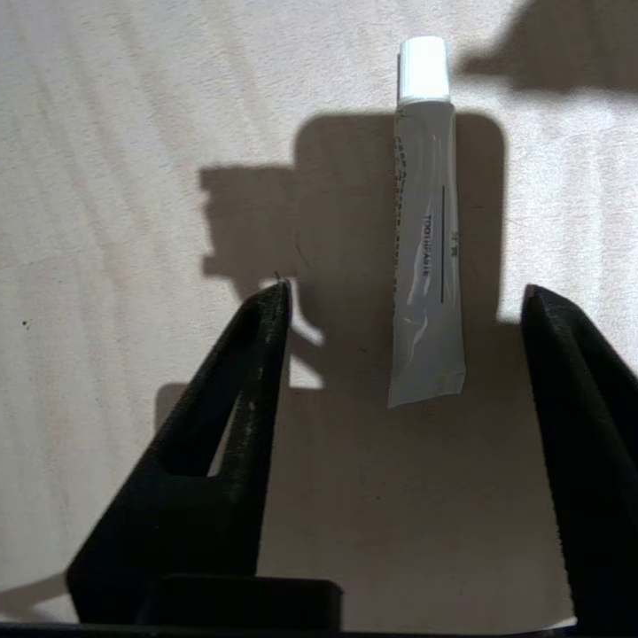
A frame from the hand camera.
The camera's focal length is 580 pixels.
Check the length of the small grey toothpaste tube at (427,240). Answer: Estimated 8cm.
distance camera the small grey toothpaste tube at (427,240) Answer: That's 12cm.
